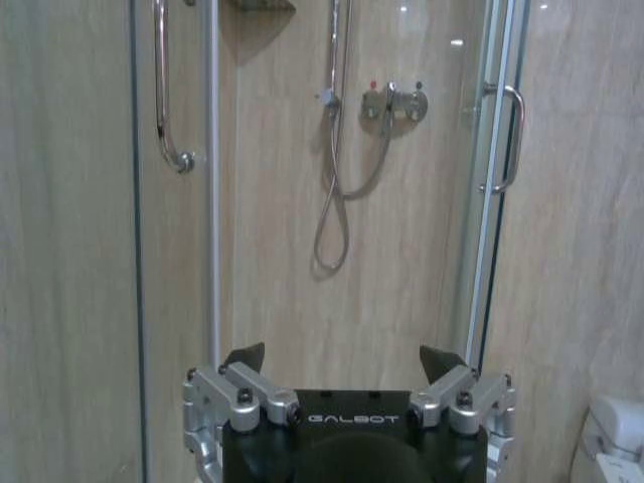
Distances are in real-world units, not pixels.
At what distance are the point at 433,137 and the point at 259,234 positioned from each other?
66.0 cm

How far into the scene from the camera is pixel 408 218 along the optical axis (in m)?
1.101

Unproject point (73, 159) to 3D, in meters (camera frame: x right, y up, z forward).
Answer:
(-0.512, 0.126, 0.658)

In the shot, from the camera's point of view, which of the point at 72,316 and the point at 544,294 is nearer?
the point at 72,316

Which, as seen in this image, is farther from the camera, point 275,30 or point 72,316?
point 275,30

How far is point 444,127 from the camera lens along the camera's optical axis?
3.444ft

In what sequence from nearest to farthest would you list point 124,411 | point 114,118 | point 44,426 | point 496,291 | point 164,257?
point 44,426, point 114,118, point 124,411, point 164,257, point 496,291

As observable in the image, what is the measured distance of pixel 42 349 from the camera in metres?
0.627

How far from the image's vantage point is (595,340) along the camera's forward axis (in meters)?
1.000

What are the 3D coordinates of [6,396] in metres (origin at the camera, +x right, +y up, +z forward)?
(-0.566, -0.203, 0.578)

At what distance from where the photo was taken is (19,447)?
60.5 cm

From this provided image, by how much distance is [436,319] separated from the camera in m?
1.108

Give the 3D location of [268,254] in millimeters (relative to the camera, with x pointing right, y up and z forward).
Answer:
(-223, -29, 1227)

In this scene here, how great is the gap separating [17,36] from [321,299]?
90.9cm

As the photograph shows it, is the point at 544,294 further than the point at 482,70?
Yes

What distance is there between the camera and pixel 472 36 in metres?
1.000

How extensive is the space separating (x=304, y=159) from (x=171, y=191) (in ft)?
1.458

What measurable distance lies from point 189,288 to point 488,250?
85.9cm

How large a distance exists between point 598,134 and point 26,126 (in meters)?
1.360

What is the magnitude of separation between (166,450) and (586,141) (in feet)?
4.701

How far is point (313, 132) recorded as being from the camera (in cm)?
114.9

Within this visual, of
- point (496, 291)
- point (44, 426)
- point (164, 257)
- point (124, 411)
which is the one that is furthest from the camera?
point (496, 291)

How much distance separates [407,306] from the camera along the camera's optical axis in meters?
1.126
